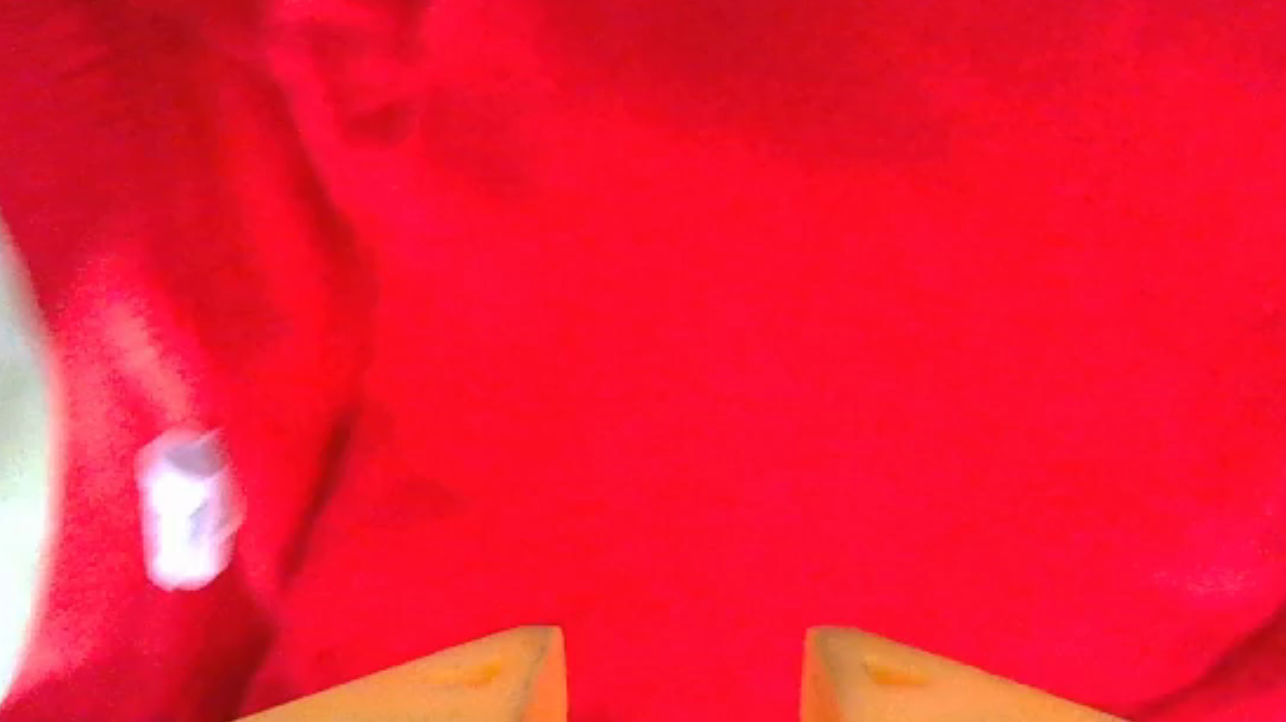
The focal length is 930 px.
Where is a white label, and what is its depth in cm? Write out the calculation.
Pixel: (184, 506)
Edge pixels: (142, 513), (236, 506)
Apparent span = √((236 − 142)² + (513 − 506)²) = 94 px
Physical span ≈ 1.6 cm
Distance from the camera = focal length × physical span ÷ apparent span = 930 × 1.6 ÷ 94 = 15.8 cm
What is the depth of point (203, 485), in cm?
14.9
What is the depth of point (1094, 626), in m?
0.17
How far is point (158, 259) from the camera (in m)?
0.14
